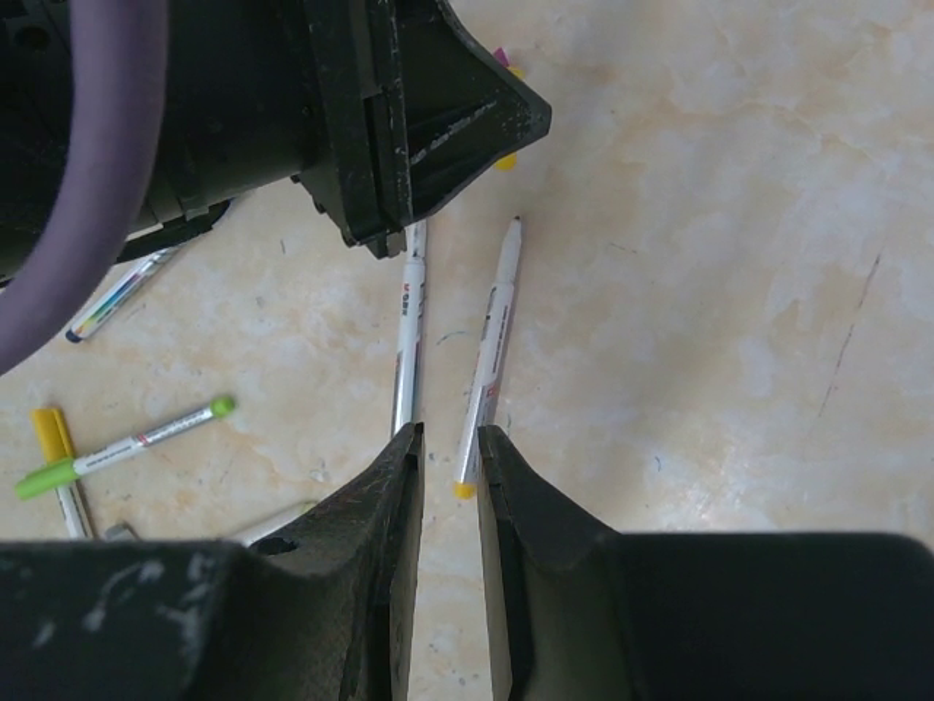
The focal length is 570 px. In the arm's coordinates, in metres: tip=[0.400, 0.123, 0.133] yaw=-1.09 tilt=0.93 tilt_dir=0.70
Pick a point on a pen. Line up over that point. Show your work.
Pen: at (485, 390)
Spot straight below the gripper: (525, 405)
Gap right in the image ≈ -0.018 m
Gap up in the image ≈ 0.007 m
Image right, in the arm's axes = (cos(yaw), sin(yaw)) = (cos(-1.09), sin(-1.09)) = (0.462, -0.887)
Image up, in the arm's axes = (-sin(yaw), cos(yaw)) = (0.887, 0.462)
Move = gap right × image right + gap up × image up = -0.018 × (0.462, -0.887) + 0.007 × (0.887, 0.462) = (-0.002, 0.019) m
New position = tip + move = (0.400, 0.123) + (-0.002, 0.019) = (0.398, 0.142) m
Length of the move = √((-0.002)² + 0.019²) = 0.019 m
Lined up before the move (within 0.02 m)? 0.019 < 0.02, so yes
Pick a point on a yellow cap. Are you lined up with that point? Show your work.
Yellow cap: at (50, 424)
Spot straight below the gripper: (525, 405)
Gap right in the image ≈ -0.283 m
Gap up in the image ≈ -0.018 m
Image right, in the arm's axes = (cos(yaw), sin(yaw)) = (cos(-1.09), sin(-1.09)) = (0.462, -0.887)
Image up, in the arm's axes = (-sin(yaw), cos(yaw)) = (0.887, 0.462)
Move = gap right × image right + gap up × image up = -0.283 × (0.462, -0.887) + (-0.018) × (0.887, 0.462) = (-0.147, 0.243) m
New position = tip + move = (0.400, 0.123) + (-0.147, 0.243) = (0.253, 0.366) m
Length of the move = √((-0.147)² + 0.243²) = 0.284 m
Lined up (within 0.02 m)? 0.284 ≥ 0.02, so no
